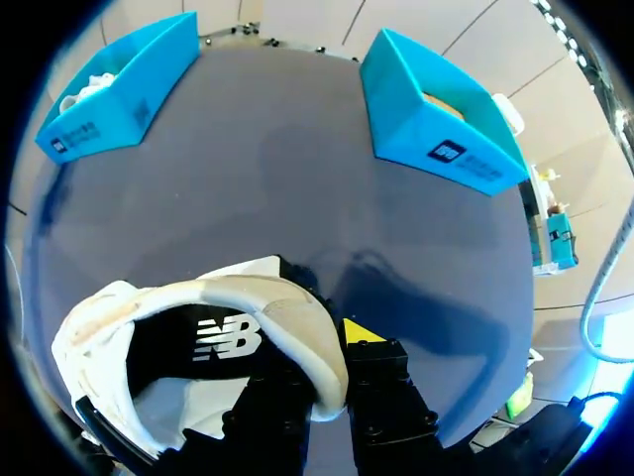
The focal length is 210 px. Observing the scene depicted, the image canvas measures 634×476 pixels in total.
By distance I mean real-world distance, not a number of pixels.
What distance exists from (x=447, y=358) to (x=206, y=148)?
0.525 m

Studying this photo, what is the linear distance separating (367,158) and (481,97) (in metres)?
0.494

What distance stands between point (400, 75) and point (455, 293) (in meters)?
0.372

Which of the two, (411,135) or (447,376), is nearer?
(411,135)

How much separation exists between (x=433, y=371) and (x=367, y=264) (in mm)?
230

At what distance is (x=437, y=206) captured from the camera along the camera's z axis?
0.344 meters

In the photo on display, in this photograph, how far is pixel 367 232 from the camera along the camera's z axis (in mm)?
289

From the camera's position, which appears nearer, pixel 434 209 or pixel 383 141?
pixel 383 141

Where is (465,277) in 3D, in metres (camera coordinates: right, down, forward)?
(0.255, 0.063, 0.335)

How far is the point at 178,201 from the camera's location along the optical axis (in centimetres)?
22.0

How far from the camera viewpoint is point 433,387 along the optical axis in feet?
0.899

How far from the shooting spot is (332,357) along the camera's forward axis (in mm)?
73

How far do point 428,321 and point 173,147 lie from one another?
0.486 metres

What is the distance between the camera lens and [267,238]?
0.248 meters

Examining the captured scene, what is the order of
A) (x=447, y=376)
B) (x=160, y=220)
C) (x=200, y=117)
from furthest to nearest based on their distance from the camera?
(x=447, y=376) > (x=200, y=117) > (x=160, y=220)

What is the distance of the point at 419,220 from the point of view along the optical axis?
0.323 m

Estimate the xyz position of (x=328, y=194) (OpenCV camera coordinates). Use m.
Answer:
(-0.004, -0.068, 0.283)

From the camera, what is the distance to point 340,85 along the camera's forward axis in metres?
0.342

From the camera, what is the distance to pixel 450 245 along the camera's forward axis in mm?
336

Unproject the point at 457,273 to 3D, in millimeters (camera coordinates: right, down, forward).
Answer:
(231, 53, 330)

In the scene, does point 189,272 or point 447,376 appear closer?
point 189,272

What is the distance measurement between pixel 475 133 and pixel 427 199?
15.0 centimetres

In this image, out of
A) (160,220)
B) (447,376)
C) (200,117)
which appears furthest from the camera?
(447,376)
